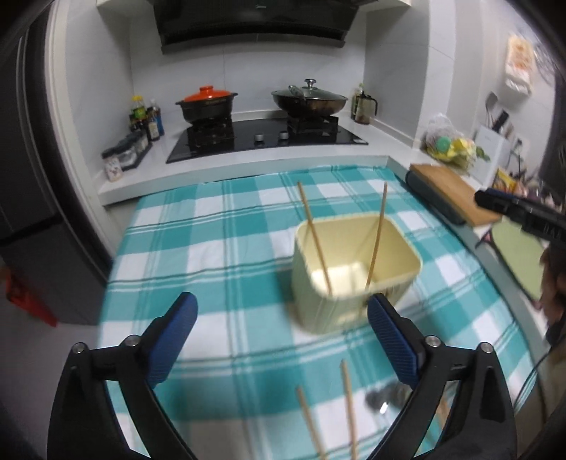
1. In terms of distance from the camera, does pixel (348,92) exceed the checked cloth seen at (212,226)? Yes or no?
Yes
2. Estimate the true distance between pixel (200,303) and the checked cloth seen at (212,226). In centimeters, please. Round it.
I'd say 20 cm.
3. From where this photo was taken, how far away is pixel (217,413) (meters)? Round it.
I'd say 0.21 m.
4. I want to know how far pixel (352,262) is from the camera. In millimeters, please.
Approximately 395 mm.
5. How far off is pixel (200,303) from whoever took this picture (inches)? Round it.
14 in from the camera.
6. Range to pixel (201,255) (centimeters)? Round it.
That's 42 cm.
